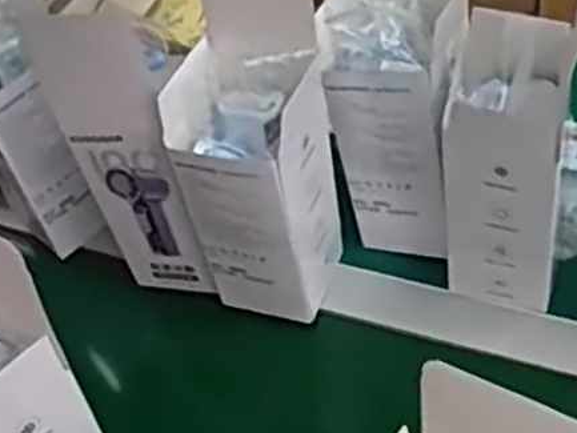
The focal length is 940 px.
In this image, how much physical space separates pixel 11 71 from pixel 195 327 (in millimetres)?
224

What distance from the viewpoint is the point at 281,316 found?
672mm

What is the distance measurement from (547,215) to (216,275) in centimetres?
23.4

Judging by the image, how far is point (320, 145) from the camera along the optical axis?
0.609 metres

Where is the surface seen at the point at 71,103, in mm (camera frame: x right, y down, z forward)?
(-130, -67, 578)

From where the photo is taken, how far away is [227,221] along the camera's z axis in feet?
1.993

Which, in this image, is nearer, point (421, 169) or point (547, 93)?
point (547, 93)

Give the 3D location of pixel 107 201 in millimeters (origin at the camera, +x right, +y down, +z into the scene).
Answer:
(-123, -9, 647)

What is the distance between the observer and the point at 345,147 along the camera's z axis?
0.650 meters

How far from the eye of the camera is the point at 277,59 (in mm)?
560

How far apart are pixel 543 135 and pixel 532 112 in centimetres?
1.4

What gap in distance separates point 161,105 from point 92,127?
0.056 meters

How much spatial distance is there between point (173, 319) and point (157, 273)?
1.92 inches

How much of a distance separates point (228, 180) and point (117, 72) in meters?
0.088

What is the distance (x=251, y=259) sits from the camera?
0.635 meters

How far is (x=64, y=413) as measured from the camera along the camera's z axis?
49.1 cm

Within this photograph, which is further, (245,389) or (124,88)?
(245,389)

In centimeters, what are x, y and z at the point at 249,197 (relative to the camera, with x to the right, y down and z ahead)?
(-2.3, -1.1, 57.3)

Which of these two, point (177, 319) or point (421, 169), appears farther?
point (177, 319)

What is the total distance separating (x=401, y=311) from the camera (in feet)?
2.229

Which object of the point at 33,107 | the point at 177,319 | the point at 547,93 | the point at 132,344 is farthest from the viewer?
the point at 132,344

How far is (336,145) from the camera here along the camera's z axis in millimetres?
654

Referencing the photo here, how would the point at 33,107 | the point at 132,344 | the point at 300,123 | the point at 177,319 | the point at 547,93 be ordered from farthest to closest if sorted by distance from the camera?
the point at 132,344, the point at 177,319, the point at 33,107, the point at 300,123, the point at 547,93
